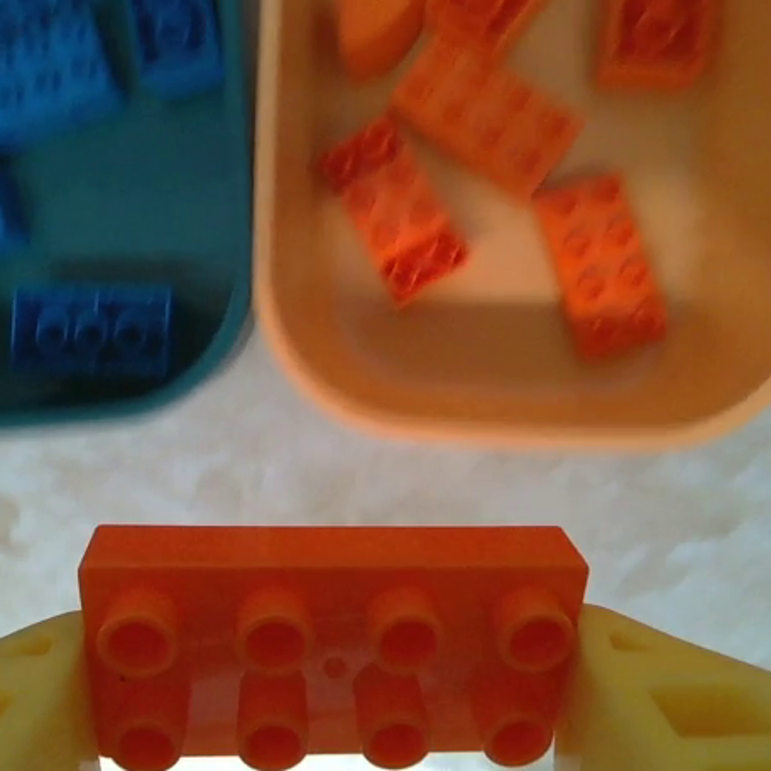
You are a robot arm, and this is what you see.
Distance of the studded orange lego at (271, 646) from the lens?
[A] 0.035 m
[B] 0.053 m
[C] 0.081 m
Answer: [C] 0.081 m
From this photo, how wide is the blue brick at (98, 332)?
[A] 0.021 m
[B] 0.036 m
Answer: [B] 0.036 m
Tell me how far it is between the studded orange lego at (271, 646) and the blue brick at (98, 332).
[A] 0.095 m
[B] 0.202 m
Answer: [B] 0.202 m
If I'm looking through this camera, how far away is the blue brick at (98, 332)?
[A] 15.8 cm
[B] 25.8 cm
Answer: [B] 25.8 cm
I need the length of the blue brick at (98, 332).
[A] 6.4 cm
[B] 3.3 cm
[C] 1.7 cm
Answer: [A] 6.4 cm
